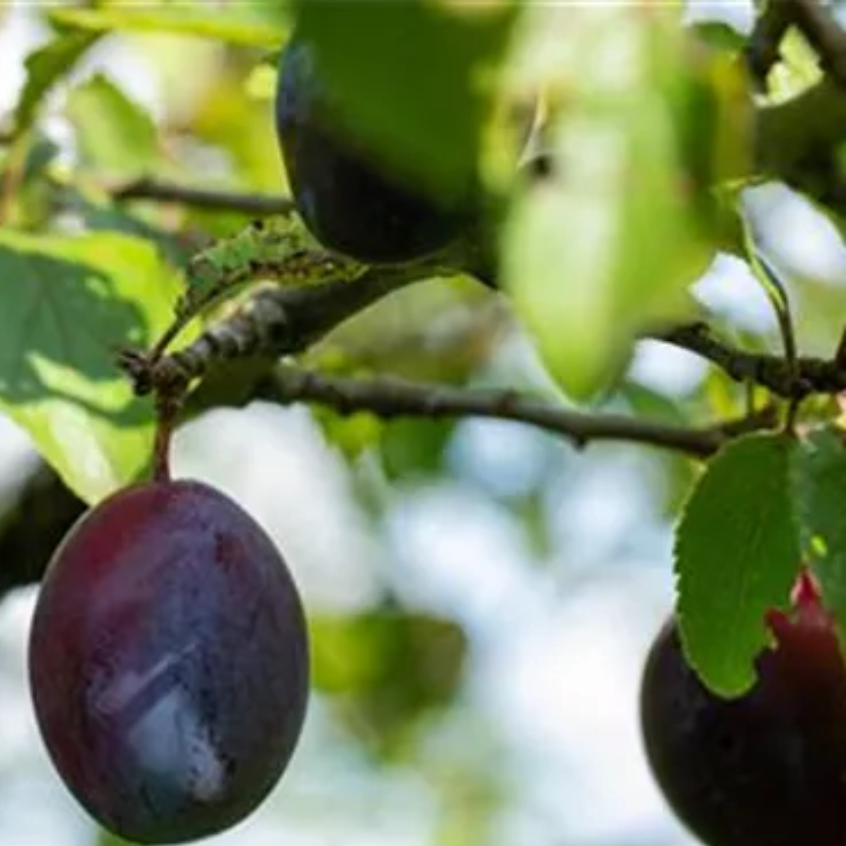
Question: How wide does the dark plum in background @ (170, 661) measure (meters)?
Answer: 0.033 m

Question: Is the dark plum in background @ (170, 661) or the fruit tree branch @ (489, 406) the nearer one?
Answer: the dark plum in background

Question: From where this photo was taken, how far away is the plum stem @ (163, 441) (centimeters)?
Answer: 55.0 cm

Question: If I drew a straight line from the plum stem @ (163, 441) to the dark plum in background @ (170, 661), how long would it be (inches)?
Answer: 1.4 in

